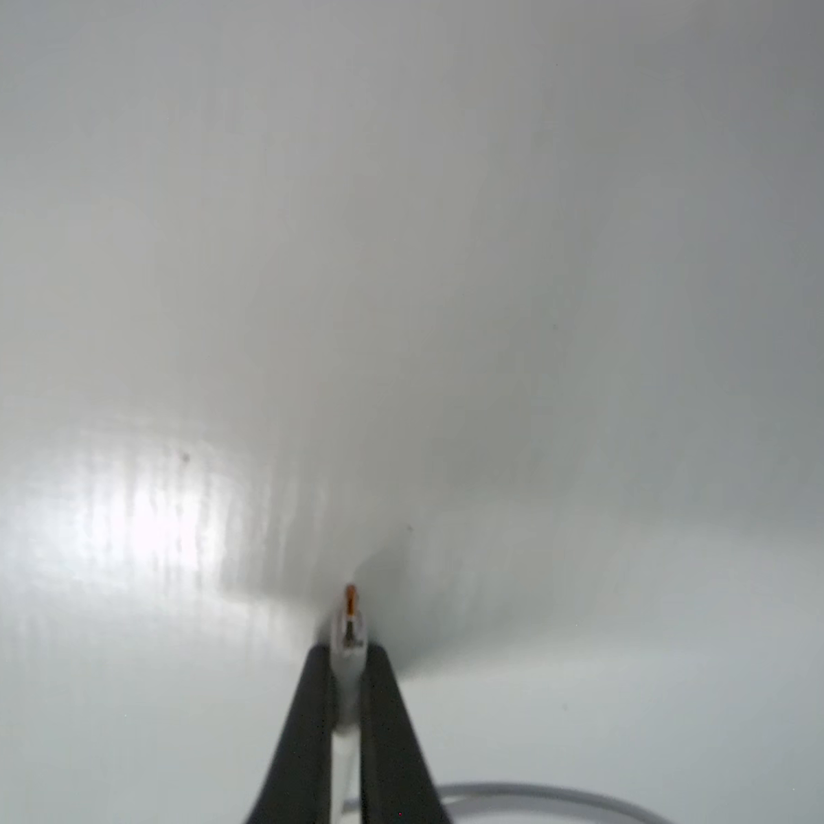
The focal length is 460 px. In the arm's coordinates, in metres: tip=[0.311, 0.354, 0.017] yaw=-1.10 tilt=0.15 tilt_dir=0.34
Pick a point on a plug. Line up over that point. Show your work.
Plug: pixel (350, 621)
Going straight down, the gripper lands at: (346, 661)
Gap right in the picture ≈ 0.001 m
Gap up in the picture ≈ 0.012 m
Picture right, in the arm's axes = (cos(yaw), sin(yaw)) = (cos(-1.10), sin(-1.10)) = (0.454, -0.891)
Picture up, in the arm's axes = (-sin(yaw), cos(yaw)) = (0.891, 0.454)
Move = gap right · picture right + gap up · picture up = 0.001 · (0.454, -0.891) + 0.012 · (0.891, 0.454) = (0.011, 0.005) m
Target = tip + move = (0.311, 0.354) + (0.011, 0.005) = (0.322, 0.359) m
Length of the move = √(0.011² + 0.005²) = 0.012 m
Lined up already (within 0.02 m)? 0.012 < 0.02, so yes
